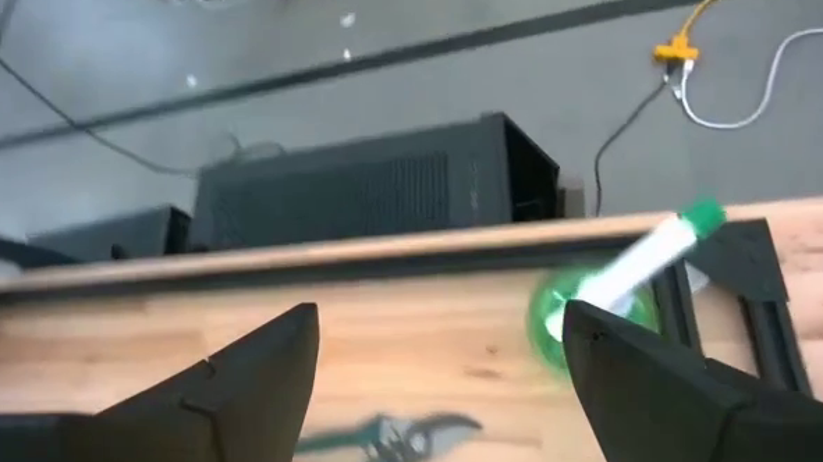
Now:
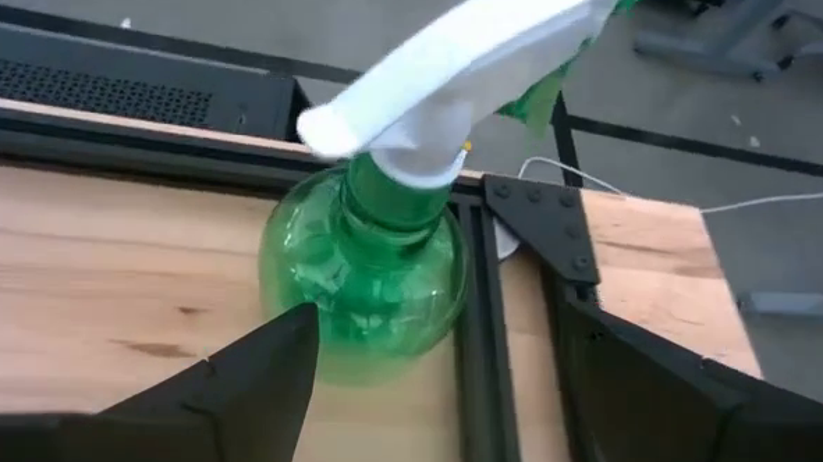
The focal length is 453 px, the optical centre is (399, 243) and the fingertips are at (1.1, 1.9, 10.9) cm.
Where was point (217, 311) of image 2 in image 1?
[506, 348]
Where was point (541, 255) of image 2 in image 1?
[728, 286]
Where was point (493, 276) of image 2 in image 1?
[687, 306]
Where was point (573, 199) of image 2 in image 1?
[757, 233]
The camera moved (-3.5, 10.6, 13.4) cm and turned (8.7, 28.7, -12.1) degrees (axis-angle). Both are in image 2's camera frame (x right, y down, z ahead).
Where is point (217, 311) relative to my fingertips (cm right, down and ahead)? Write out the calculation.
In image 1: (506, 348)
Lens distortion: small
With the camera's turn undone = (506, 348) rotated by (-8.7, -28.7, 12.1) degrees = (240, 425)
Shift in y = 425 - 311 = 114 px
Pixels from centre = 425 - 243 = 182 px
Depth = (focal length * move down - pixels from centre * move ahead) / shift = (453 * 10.6 - 182 * 13.4) / 114 = (4801.8 - 2438.8) / 114 = 2363 / 114 = 20.7 cm
Right of the camera = (x - centre x) * depth / focal length = (217 - 399) * 20.7 / 453 = -8.3 cm
Down from the camera = (y - centre y) * depth / focal length = (311 - 243) * 20.7 / 453 = 3.1 cm
Offset = (right, down, depth) - fingertips = (-8.3, 3.1, 20.7) - (1.1, 1.9, 10.9) = (-9.4, 1.2, 9.8) cm
Between the fingers? no
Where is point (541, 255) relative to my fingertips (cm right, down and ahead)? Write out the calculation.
In image 1: (728, 286)
Lens distortion: small
With the camera's turn undone = (728, 286) rotated by (-8.7, -28.7, 12.1) degrees = (443, 380)
Shift in y = 380 - 255 = 125 px
Pixels from centre = 380 - 243 = 137 px
Depth = (focal length * move down - pixels from centre * move ahead) / shift = (453 * 10.6 - 137 * 13.4) / 125 = (4801.8 - 1835.8) / 125 = 2966 / 125 = 23.7 cm
Right of the camera = (x - centre x) * depth / focal length = (541 - 399) * 23.7 / 453 = 7.4 cm
Down from the camera = (y - centre y) * depth / focal length = (255 - 243) * 23.7 / 453 = 0.6 cm
Offset = (right, down, depth) - fingertips = (7.4, 0.6, 23.7) - (1.1, 1.9, 10.9) = (6.3, -1.3, 12.8) cm
Between the fingers? no
